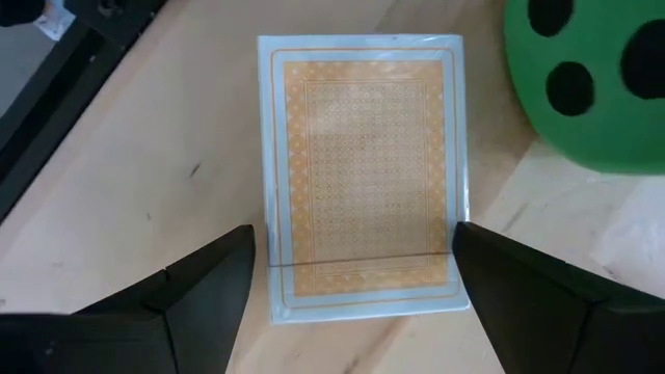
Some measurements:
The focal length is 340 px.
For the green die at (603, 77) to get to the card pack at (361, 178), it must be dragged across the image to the left.
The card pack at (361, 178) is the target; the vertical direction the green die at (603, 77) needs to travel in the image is down.
